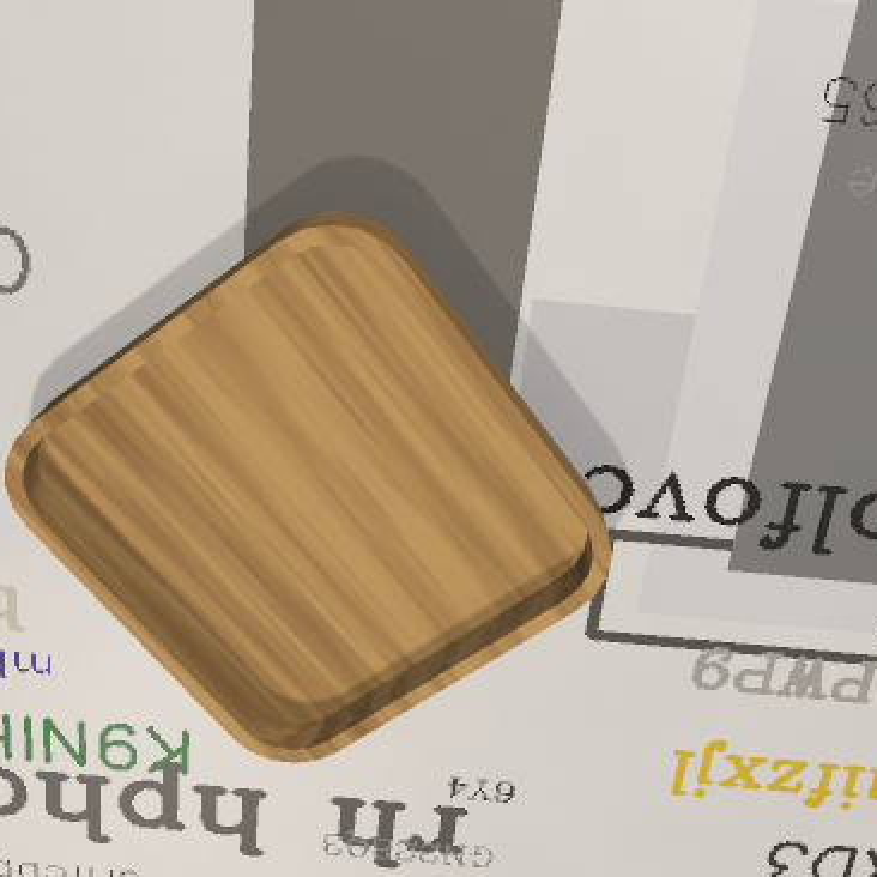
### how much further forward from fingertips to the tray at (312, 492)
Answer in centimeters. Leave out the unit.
14.2

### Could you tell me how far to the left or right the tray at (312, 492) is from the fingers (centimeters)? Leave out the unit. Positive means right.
-2.0

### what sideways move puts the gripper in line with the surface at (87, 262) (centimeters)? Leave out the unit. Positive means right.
-7.1

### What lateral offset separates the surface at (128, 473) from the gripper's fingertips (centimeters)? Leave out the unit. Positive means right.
-6.5

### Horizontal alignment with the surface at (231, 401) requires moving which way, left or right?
left

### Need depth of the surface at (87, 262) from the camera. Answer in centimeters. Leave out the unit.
23.5

